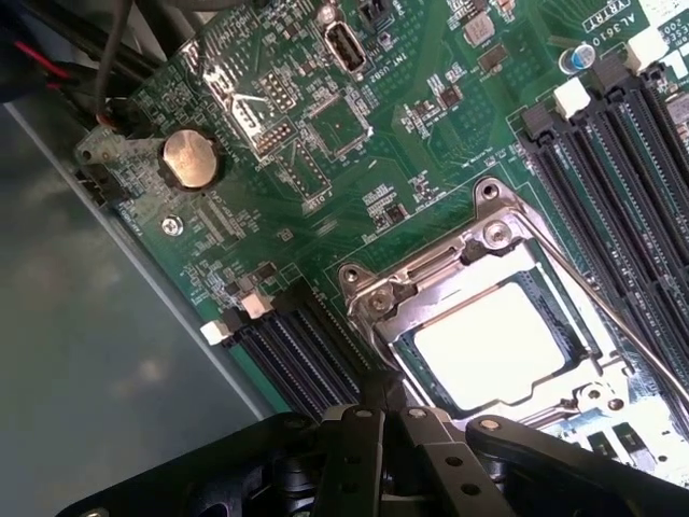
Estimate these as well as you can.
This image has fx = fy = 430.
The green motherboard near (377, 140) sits 0.139 metres from the camera.
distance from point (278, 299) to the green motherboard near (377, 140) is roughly 0.062 metres
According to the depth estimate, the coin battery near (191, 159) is 0.145 metres from the camera.
